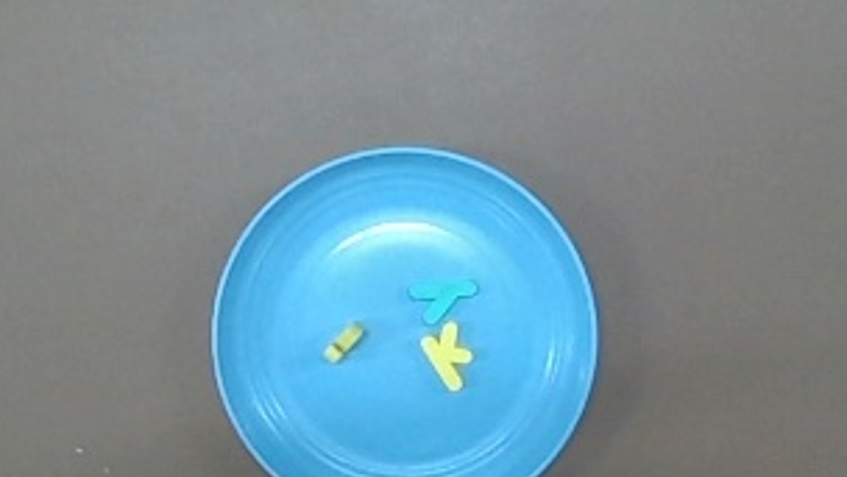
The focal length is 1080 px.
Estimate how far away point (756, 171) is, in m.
0.567
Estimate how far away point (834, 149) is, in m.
0.565
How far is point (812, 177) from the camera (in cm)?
56.7
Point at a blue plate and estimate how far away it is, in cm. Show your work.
Location: (366, 433)
Endpoints: (270, 202), (538, 471)
Apparent size = √((538 − 270)² + (471 − 202)²) = 380 px
Physical size ≈ 19.5 cm
Distance from the camera = focal length × physical size / apparent size = 1080 × 19.5 / 380 = 55.4 cm
